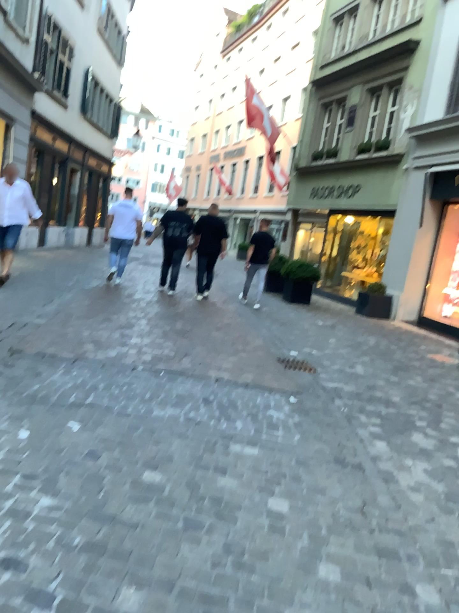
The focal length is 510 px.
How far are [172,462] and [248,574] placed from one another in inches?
35.9

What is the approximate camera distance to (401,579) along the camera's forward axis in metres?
2.12

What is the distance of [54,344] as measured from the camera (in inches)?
190

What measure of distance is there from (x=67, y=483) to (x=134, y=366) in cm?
221

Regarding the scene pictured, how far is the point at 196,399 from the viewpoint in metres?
3.90

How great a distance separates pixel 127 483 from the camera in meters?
2.45

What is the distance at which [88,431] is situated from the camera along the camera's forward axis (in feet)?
9.81

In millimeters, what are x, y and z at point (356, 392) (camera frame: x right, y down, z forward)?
(1249, 908, 4992)

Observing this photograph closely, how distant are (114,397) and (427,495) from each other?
84.2 inches

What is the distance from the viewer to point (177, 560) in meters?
1.96

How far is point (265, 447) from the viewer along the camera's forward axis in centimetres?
322

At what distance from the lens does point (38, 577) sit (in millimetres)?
1733

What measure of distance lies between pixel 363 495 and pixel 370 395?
2.26m

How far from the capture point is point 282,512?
2467 mm

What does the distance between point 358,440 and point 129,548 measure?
219 cm

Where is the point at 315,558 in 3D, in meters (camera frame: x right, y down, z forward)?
(0.37, 1.09, 2.15)

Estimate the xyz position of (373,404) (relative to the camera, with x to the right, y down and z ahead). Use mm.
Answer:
(1327, 963, 4691)
